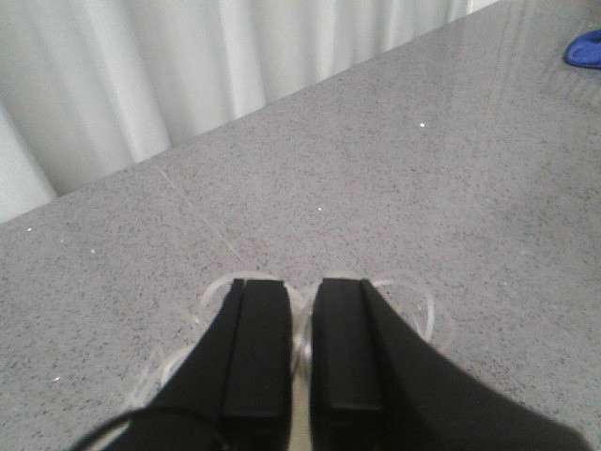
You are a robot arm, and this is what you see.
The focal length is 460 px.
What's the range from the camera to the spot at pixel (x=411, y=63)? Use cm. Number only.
64.8
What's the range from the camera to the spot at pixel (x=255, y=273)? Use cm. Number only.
38.2
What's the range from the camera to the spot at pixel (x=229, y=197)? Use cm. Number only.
45.7
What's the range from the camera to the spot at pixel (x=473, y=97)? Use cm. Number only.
57.2
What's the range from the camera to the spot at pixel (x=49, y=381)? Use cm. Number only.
32.2
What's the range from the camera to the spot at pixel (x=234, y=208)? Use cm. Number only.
44.5
